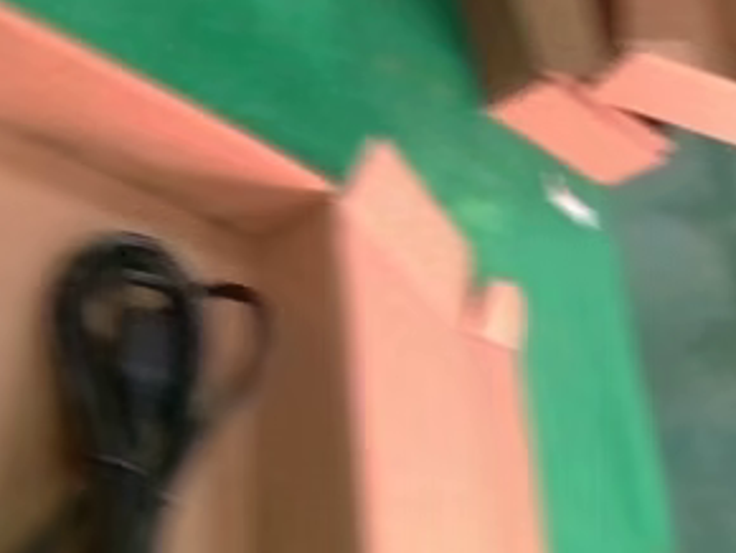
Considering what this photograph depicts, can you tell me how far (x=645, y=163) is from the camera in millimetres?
772

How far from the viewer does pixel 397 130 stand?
588mm

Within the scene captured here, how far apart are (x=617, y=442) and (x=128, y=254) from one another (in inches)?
15.84

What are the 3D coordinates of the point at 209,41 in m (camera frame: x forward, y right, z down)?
(0.485, -0.078, -0.115)

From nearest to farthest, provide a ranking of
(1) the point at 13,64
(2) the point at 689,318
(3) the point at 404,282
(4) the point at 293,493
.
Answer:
1. (1) the point at 13,64
2. (4) the point at 293,493
3. (3) the point at 404,282
4. (2) the point at 689,318

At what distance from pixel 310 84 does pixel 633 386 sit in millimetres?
330

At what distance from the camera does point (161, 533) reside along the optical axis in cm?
30.5

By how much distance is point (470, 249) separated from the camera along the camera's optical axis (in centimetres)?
60.3

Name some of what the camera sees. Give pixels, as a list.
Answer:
- cord (128,396)

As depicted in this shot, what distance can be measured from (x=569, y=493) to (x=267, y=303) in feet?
0.851

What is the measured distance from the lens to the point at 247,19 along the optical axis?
1.696ft

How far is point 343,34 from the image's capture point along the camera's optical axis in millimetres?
585

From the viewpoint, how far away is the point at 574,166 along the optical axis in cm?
77.1

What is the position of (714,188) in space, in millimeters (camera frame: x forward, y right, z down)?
(3542, 1239, -314)

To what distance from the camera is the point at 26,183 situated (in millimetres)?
361

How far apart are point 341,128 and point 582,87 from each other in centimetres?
20.7

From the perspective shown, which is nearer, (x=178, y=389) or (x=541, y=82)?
(x=178, y=389)

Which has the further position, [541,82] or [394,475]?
[541,82]
